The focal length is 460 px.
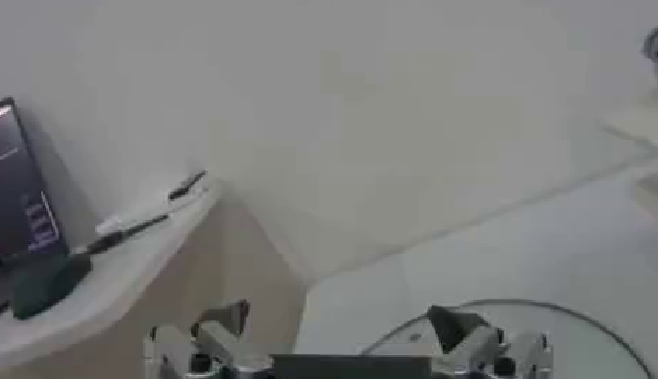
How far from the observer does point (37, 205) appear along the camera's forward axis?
0.686 metres

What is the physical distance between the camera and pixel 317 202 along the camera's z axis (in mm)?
711

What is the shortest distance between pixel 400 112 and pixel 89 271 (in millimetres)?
449

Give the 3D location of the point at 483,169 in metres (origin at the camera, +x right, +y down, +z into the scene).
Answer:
(0.220, -0.029, 0.669)

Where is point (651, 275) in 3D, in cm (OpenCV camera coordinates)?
(30.7, 8.2, 44.4)

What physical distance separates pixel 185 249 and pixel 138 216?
12.9 centimetres

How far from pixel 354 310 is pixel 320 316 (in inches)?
2.20

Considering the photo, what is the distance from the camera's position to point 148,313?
2.629 feet

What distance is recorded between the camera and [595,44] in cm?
60.2

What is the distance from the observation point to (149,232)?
585 millimetres

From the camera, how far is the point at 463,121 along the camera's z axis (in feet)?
2.134

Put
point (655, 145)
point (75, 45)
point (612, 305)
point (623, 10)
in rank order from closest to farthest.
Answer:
1. point (655, 145)
2. point (612, 305)
3. point (623, 10)
4. point (75, 45)

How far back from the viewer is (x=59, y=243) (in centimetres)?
68.3

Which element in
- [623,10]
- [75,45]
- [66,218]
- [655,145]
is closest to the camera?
[655,145]

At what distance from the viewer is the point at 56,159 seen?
0.725 meters

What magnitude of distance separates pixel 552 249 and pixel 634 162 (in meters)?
0.206

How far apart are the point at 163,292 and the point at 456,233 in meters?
0.494

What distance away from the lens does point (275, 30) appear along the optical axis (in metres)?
0.634

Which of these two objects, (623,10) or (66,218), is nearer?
(623,10)

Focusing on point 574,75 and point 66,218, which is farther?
point 66,218

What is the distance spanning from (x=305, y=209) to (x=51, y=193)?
1.378ft

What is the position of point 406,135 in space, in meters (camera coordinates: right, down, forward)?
(0.109, -0.077, 0.664)

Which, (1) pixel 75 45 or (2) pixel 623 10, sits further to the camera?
(1) pixel 75 45
